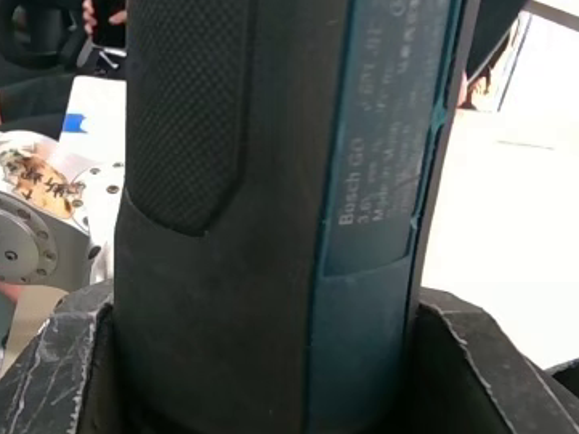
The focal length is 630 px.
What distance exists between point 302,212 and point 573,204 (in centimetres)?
54.8

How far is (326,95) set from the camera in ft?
0.191

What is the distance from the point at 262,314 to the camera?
6.4cm

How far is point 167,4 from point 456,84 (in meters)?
0.030

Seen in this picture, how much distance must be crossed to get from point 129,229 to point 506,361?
1.71 inches

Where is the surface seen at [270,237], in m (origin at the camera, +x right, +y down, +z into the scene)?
(-0.002, 0.002, 0.062)

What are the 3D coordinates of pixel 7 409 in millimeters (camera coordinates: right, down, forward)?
(-28, 19, 61)

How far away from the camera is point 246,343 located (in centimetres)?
6.6

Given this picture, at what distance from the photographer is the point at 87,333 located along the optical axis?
0.234 ft

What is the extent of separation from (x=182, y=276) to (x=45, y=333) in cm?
2.0

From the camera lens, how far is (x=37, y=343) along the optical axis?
2.77 inches

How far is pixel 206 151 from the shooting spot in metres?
0.061

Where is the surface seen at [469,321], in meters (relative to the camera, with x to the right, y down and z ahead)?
(0.021, 0.012, 0.077)

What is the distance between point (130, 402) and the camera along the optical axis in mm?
77

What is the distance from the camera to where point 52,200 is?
254mm

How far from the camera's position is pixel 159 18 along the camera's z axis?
6.1cm

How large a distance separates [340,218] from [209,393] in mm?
25
